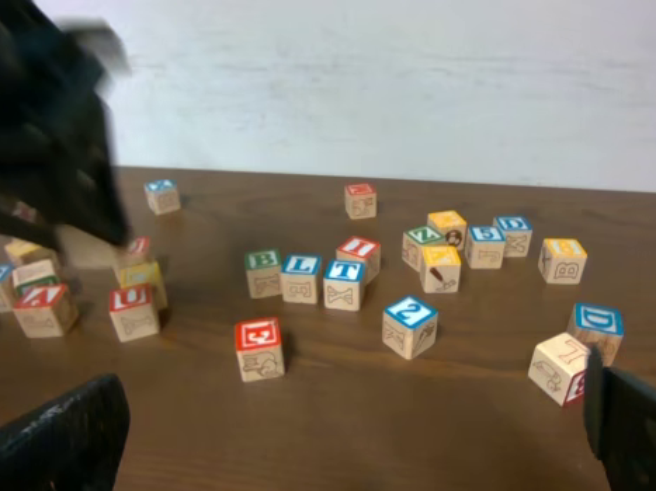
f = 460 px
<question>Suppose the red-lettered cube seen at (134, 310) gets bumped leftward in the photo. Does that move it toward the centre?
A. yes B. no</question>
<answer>B.</answer>
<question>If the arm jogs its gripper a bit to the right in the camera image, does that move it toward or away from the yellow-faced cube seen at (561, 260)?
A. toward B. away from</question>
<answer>A.</answer>
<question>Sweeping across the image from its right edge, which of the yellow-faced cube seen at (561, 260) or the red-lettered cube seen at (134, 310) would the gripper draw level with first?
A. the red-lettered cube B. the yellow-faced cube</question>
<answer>B.</answer>
